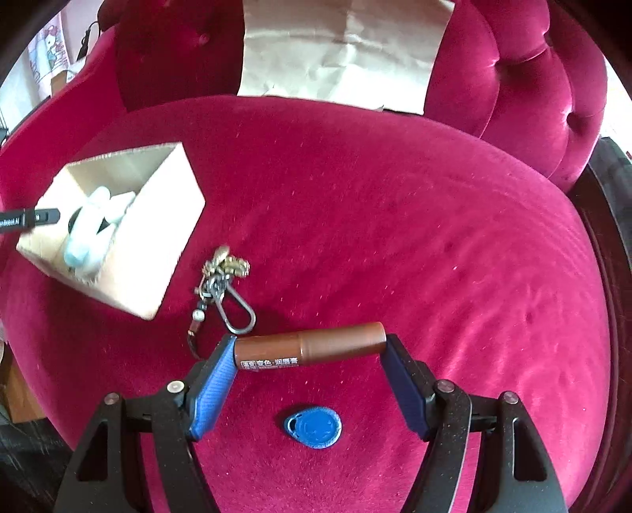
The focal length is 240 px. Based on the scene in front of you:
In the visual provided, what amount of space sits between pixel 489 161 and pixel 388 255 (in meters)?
0.255

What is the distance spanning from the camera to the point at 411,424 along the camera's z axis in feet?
0.230

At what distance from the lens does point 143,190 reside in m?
0.121

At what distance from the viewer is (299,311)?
0.548ft

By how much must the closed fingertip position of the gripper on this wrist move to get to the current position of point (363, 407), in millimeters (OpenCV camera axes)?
(32, 50, 13)

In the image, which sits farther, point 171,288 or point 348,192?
point 348,192

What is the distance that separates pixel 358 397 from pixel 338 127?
290 mm

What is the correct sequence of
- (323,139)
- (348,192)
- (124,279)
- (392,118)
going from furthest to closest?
(392,118)
(323,139)
(348,192)
(124,279)

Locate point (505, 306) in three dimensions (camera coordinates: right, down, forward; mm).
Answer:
(173, 27, 168)

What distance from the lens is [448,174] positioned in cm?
22.9

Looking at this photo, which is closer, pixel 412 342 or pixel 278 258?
pixel 412 342

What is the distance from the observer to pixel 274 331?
161mm

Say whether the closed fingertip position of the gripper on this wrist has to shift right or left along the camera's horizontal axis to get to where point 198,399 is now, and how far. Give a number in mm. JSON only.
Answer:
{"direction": "left", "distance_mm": 39}

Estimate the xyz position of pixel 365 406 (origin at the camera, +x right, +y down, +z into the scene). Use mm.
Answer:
(34, 86, 142)

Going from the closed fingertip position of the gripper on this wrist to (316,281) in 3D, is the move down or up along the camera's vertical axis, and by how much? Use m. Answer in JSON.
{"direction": "up", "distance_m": 0.033}

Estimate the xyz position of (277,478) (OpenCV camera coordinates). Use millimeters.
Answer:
(-24, 135, 119)

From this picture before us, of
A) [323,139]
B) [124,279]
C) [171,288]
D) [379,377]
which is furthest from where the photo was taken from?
[323,139]

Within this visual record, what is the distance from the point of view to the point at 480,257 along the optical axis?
18.6 centimetres

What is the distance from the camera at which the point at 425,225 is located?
0.198m

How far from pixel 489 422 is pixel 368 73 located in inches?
16.66

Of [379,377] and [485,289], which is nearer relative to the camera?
[379,377]

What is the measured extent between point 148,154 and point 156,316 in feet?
0.438

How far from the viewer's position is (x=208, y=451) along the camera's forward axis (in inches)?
4.89

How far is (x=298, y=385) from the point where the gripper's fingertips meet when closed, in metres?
0.040

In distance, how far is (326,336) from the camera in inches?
4.44

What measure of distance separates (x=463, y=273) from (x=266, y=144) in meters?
0.243

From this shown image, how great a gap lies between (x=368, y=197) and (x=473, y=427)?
0.195 meters
